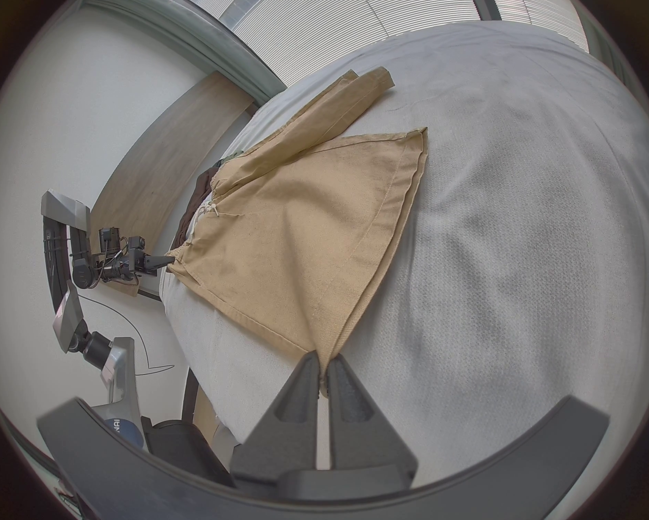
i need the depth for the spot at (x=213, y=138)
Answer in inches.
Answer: 33.7 inches
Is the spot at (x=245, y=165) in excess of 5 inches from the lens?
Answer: Yes
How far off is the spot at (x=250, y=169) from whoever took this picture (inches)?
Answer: 11.3 inches
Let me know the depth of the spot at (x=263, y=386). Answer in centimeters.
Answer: 15.0 centimeters
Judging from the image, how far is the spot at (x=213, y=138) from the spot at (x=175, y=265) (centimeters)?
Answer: 99.9 centimeters
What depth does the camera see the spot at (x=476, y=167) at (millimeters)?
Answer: 107 millimeters
